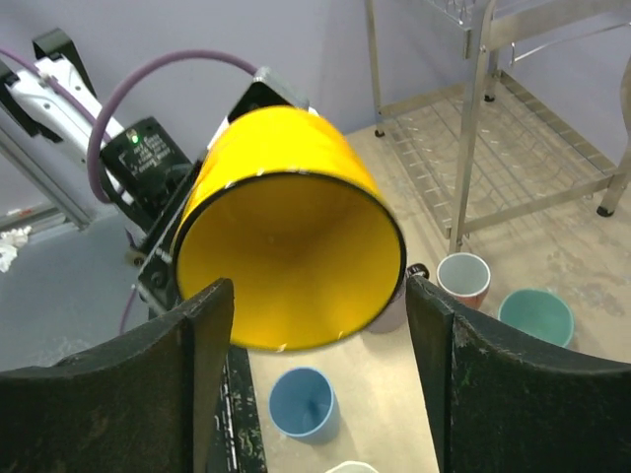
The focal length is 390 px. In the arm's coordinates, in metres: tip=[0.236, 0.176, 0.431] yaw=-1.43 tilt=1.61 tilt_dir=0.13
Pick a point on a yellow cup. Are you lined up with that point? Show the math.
Yellow cup: at (288, 217)
Where the gripper would land if lowered straight down: (332, 315)
Error right in the image ≈ -0.017 m
Error up in the image ≈ 0.048 m
Image right, in the arm's axes = (cos(yaw), sin(yaw)) = (cos(-1.43), sin(-1.43)) = (0.140, -0.990)
Image up, in the arm's axes = (-sin(yaw), cos(yaw)) = (0.990, 0.140)
Move = error right × image right + error up × image up = -0.017 × (0.140, -0.990) + 0.048 × (0.990, 0.140) = (0.045, 0.024) m
New position = tip + move = (0.236, 0.176) + (0.045, 0.024) = (0.281, 0.200) m
Length of the move = √(0.045² + 0.024²) = 0.051 m
Lined up (within 0.02 m)? 0.051 ≥ 0.02, so no
